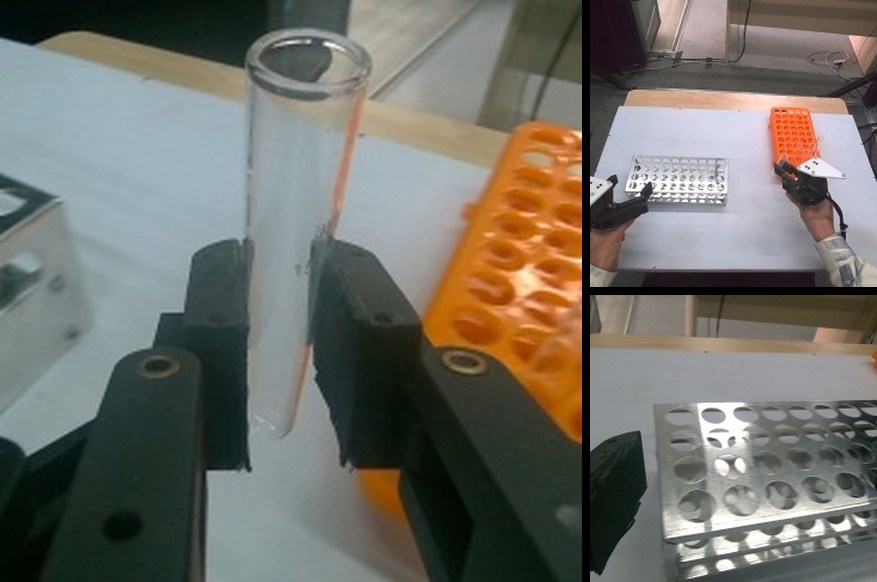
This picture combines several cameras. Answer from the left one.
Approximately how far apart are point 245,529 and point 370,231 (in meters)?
0.182

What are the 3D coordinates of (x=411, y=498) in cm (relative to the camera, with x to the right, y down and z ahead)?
(1.8, 3.1, 8.0)

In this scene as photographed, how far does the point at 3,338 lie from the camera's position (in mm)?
196

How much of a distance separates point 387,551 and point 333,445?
43 mm

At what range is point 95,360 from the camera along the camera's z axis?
23.3 cm

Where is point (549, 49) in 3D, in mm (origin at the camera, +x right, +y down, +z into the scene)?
(599, -565, 1286)

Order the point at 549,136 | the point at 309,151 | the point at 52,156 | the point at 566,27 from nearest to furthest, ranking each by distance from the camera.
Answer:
1. the point at 309,151
2. the point at 549,136
3. the point at 52,156
4. the point at 566,27

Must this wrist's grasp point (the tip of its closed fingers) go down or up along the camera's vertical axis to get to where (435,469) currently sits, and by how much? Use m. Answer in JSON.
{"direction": "down", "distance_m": 0.018}

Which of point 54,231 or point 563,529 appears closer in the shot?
point 563,529

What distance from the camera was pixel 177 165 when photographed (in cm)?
35.1

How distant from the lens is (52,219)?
0.198 metres

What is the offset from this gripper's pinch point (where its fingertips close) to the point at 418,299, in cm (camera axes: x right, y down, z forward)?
(6.5, -0.2, 15.9)

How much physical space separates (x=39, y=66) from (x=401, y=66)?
204.6 centimetres

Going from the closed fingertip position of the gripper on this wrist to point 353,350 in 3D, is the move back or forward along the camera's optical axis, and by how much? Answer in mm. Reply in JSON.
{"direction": "back", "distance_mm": 32}

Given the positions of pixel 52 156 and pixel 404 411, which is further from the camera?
pixel 52 156

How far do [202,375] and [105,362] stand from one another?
0.176 metres

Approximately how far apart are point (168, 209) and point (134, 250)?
0.041 meters

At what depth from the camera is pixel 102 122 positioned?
1.280 ft

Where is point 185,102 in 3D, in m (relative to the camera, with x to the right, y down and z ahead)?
(-0.086, -0.152, 0.418)

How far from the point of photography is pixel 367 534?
0.615 ft

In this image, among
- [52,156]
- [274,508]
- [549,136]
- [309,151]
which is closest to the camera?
[309,151]

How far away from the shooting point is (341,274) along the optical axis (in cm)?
9.1

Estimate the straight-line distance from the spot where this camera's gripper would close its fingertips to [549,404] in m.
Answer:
0.108

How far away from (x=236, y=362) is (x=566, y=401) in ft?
0.452

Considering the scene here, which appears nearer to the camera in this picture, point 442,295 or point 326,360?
point 326,360

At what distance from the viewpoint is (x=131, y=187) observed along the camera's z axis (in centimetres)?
33.0

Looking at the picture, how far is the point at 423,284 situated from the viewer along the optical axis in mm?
281
